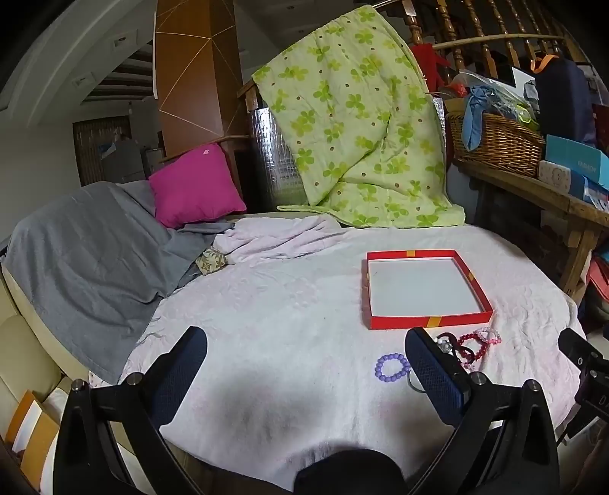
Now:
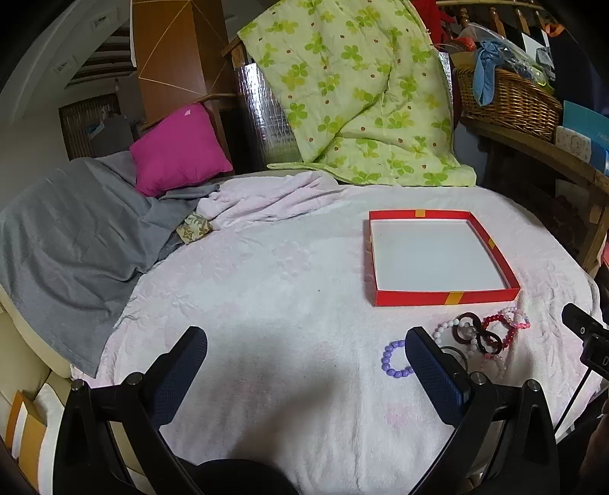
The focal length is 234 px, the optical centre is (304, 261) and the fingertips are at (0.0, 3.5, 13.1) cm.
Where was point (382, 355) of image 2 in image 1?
[375, 365]
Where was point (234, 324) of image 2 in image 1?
[255, 344]
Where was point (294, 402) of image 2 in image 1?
[306, 403]
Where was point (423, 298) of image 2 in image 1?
[409, 322]
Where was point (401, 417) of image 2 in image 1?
[391, 413]
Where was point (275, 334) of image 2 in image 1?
[289, 351]
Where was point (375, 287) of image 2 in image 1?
[370, 314]
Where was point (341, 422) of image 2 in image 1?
[343, 416]
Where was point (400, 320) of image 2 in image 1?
[390, 340]
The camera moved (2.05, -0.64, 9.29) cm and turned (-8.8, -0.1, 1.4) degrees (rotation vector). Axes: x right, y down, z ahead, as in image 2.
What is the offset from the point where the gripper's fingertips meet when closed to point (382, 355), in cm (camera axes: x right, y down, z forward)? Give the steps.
Same point in image 1: (375, 365)
Lens distortion: too large to triangulate
Estimated depth ≈ 27.7 cm
Right of the camera ≈ 10.3 cm
Down from the camera ≈ 12.3 cm
Offset = (right, down, depth) - fingertips = (10.3, 12.3, 27.7) - (0.0, 3.5, 13.1) = (10.3, 8.8, 14.6) cm
Is that point where the fingertips would close? no
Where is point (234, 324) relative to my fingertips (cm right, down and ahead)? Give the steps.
Same point in image 1: (255, 344)
Lens distortion: small
Without the rotation = (255, 344) rotated by (8.8, 0.1, -1.4) degrees = (259, 306)
Disparity in x = 259 - 234 = 25 px
Pixels from centre = 259 - 304 = -45 px
Depth = (focal length * move right - pixels from centre * move ahead) / disparity = (234 * 2.05 - (-45) * 9.29) / 25 = (479.7 - (-418.05)) / 25 = 897.75 / 25 = 35.9 cm
Right of the camera ≈ -11.3 cm
Down from the camera ≈ 10.3 cm
Offset = (right, down, depth) - fingertips = (-11.3, 10.3, 35.9) - (0.0, 3.5, 13.1) = (-11.3, 6.8, 22.8) cm
Is that point where the fingertips would close? no
